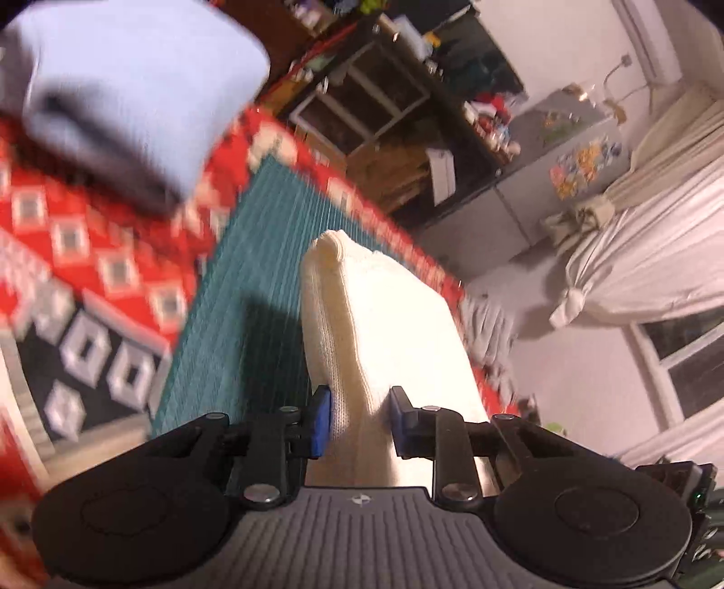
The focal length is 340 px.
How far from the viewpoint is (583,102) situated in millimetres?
1285

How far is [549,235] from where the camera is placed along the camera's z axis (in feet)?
5.331

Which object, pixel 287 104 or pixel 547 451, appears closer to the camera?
pixel 547 451

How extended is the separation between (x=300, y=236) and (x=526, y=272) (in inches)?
70.95

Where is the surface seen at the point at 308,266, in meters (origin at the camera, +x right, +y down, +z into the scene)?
(-0.032, -0.029, 0.195)

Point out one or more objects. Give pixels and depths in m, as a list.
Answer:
- green cutting mat (254, 290): 0.266 m

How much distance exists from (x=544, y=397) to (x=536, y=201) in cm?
100.9

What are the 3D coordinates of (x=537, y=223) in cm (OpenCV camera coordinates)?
(98.0, -51.6, 164.8)

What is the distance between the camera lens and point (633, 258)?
3.972 ft

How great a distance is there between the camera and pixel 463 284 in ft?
6.832

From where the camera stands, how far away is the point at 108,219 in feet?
0.598

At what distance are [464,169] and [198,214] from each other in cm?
162.7

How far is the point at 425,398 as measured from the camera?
0.191 m

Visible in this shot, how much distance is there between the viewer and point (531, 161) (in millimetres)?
1392

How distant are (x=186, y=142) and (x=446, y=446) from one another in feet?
0.812

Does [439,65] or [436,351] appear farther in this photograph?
[439,65]

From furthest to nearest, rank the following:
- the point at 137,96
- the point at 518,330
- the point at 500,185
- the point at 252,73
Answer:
the point at 518,330, the point at 500,185, the point at 252,73, the point at 137,96

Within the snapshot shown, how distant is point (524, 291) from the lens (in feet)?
5.813
